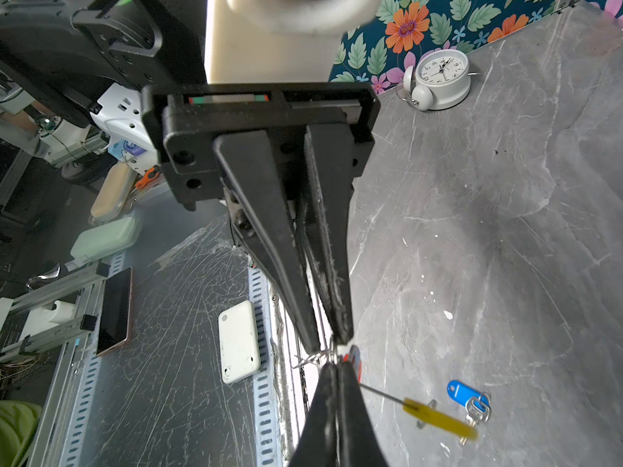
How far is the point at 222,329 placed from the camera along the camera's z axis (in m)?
0.47

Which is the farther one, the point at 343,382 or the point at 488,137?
the point at 488,137

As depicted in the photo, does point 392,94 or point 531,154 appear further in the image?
point 392,94

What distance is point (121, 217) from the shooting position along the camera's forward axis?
77.1 centimetres

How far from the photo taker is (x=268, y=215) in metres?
0.10

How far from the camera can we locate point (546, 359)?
0.30m

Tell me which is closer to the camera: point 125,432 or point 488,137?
point 488,137

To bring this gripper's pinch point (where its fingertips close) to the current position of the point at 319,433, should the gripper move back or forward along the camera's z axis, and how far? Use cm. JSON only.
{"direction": "back", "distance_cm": 3.2}

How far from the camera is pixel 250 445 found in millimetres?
398

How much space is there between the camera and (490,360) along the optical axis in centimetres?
32.6

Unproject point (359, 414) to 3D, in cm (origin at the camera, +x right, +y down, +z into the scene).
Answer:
(1.3, 4.4, 6.9)

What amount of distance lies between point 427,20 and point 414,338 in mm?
641

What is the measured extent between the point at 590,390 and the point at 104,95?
0.66 meters

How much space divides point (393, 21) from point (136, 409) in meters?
0.88

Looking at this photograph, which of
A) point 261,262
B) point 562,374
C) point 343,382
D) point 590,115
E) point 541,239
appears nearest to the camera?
point 343,382

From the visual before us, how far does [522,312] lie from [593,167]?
0.25 m

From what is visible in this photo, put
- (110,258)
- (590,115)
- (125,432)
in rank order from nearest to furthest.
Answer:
(590,115)
(125,432)
(110,258)

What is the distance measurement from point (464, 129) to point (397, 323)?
374mm

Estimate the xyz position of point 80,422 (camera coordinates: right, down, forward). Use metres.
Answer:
(-0.418, 0.323, 0.537)

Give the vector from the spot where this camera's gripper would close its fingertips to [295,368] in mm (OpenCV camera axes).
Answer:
(-30, 147, 319)

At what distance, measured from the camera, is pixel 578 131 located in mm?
397

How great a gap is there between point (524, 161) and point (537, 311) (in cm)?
24.0

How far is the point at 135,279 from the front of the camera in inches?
25.30

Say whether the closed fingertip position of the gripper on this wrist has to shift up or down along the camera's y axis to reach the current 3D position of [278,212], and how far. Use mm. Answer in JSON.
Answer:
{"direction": "up", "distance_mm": 55}

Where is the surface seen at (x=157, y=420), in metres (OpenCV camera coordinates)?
(-0.253, 0.292, 0.474)

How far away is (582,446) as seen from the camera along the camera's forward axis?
263mm

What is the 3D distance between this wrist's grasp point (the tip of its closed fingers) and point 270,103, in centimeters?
10.1
